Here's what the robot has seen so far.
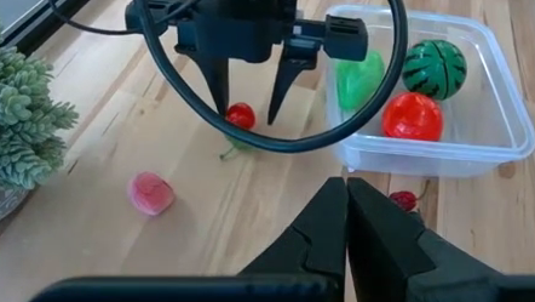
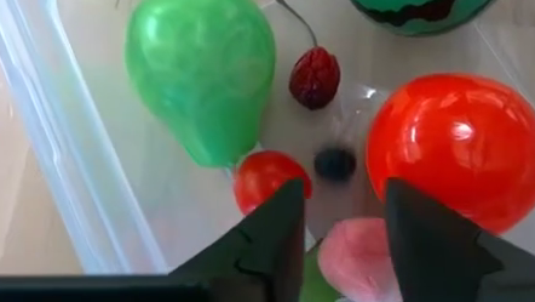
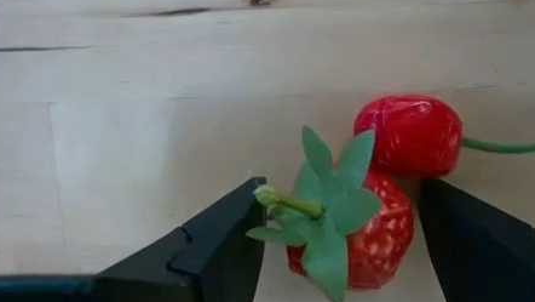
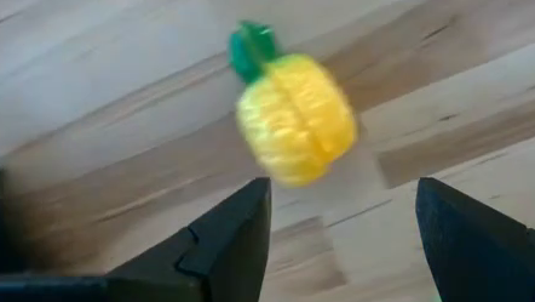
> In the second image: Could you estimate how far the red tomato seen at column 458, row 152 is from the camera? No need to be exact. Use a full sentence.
The red tomato seen at column 458, row 152 lies at roughly 0.10 metres from the camera.
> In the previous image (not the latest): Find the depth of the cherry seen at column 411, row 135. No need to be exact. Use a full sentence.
Along the camera's viewing axis, the cherry seen at column 411, row 135 is 0.09 metres out.
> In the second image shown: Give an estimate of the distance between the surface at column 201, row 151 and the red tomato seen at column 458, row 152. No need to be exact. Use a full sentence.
Going straight from the surface at column 201, row 151 to the red tomato seen at column 458, row 152 covers 0.08 metres.
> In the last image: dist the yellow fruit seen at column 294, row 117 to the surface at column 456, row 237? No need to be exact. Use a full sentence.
A straight line from the yellow fruit seen at column 294, row 117 to the surface at column 456, row 237 would be 0.09 metres long.
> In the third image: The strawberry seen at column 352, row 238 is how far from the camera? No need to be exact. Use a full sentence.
The distance from the camera to the strawberry seen at column 352, row 238 is 0.09 metres.
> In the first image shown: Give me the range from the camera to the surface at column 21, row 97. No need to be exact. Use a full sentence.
From where the picture was taken, the surface at column 21, row 97 is about 0.22 metres away.
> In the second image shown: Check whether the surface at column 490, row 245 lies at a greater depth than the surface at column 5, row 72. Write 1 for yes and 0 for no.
0
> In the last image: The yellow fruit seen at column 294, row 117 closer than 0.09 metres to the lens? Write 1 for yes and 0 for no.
0
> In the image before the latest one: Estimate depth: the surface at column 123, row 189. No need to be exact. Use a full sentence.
The range from the camera to the surface at column 123, row 189 is 0.13 metres.
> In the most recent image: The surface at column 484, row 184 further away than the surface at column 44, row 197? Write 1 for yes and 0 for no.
0
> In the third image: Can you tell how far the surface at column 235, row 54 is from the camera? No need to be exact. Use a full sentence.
The z-distance from the camera to the surface at column 235, row 54 is 0.11 metres.
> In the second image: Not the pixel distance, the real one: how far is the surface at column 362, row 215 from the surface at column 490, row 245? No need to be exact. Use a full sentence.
As the crow flies, the surface at column 362, row 215 to the surface at column 490, row 245 is 0.08 metres.
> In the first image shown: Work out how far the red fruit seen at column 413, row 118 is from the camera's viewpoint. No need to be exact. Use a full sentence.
The distance between the lens and the red fruit seen at column 413, row 118 is 0.32 metres.
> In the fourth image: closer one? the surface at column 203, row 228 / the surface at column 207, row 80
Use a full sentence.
Out of the surface at column 203, row 228 and the surface at column 207, row 80, closest to the camera is the surface at column 203, row 228.
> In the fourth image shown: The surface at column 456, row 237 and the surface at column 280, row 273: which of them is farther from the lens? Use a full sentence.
Given the surface at column 456, row 237 and the surface at column 280, row 273, the farther one from the lens is the surface at column 280, row 273.
